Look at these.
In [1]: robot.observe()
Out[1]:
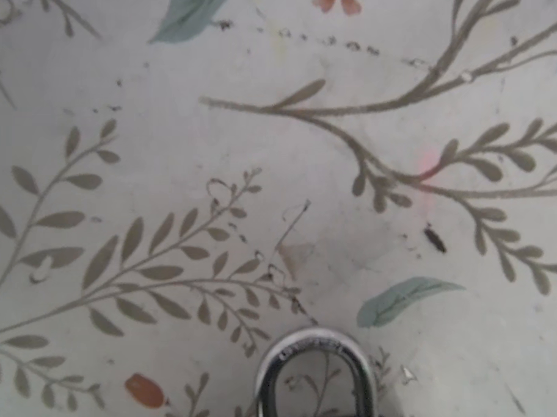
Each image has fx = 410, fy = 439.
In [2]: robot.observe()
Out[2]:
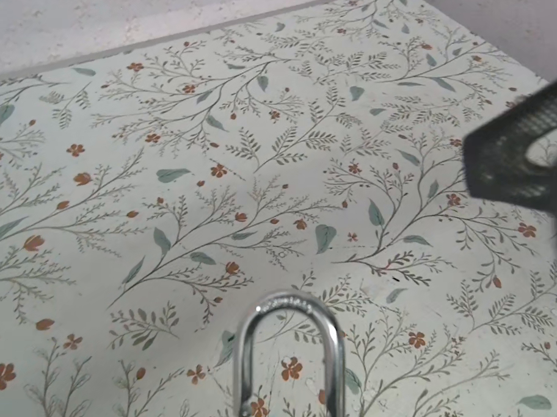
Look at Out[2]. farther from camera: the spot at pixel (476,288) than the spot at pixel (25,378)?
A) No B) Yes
B
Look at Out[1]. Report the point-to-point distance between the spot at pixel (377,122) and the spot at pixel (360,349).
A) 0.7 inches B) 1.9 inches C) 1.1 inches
B
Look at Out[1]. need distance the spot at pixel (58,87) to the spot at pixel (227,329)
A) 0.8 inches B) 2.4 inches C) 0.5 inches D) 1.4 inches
B
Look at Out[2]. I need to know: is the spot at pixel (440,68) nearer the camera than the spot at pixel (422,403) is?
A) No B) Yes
A
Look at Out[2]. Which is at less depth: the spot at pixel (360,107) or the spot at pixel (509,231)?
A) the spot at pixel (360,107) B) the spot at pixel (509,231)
B
